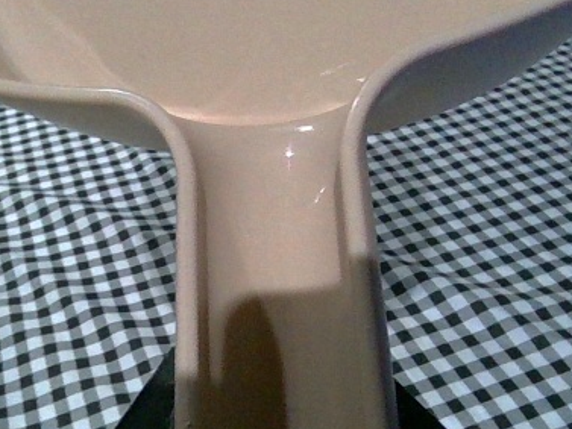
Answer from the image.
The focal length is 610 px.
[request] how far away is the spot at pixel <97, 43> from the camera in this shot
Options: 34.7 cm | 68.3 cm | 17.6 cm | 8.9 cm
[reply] 17.6 cm
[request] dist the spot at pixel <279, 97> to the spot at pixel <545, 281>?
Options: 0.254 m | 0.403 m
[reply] 0.403 m
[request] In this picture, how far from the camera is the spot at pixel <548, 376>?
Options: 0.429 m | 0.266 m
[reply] 0.429 m
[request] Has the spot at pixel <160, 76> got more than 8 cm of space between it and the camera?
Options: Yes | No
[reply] Yes
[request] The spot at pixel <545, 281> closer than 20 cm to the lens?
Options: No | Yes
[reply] No
